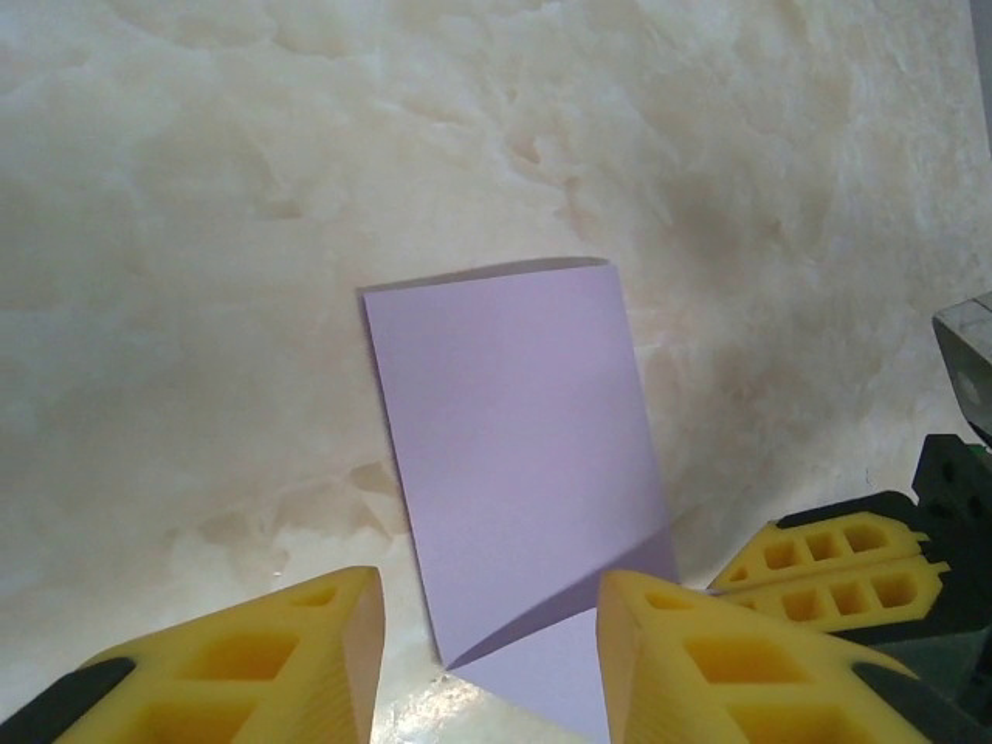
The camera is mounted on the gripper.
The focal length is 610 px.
Projected onto the approach axis, the distance from the fingertips to the paper at x=512, y=419 comes to 9 centimetres.
